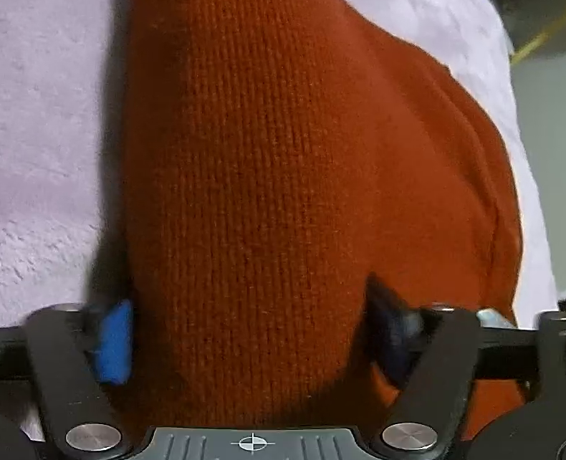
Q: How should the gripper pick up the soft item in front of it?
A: Pinch a fold gently and lift slowly.
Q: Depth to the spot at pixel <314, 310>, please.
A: Approx. 11.5 centimetres.
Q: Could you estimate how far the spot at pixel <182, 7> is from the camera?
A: Approx. 12.9 centimetres.
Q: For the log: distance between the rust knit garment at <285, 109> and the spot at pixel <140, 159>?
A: Approx. 3.7 centimetres.
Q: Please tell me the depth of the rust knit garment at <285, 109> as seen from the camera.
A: Approx. 12.3 centimetres.
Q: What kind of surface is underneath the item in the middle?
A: It is a pale, slightly purple surface that looks like soft cloth.
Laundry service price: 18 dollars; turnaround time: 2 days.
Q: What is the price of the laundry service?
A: 18 dollars
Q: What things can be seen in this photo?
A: A rust-coloured ribbed cloth item, a pale cloth-like surface, and the dark fingers and grey body of a gripper.
